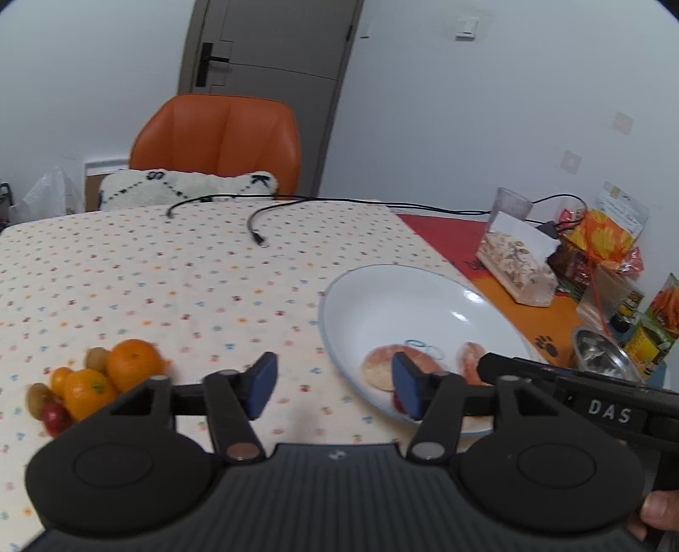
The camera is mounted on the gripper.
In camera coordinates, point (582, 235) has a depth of 57.1 centimeters.
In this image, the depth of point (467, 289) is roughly 33.0 centimeters.
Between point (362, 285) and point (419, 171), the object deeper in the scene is point (419, 171).
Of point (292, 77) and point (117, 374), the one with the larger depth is point (292, 77).
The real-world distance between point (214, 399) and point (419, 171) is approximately 121.6 centimeters.
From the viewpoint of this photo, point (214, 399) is 8.2 centimeters away.
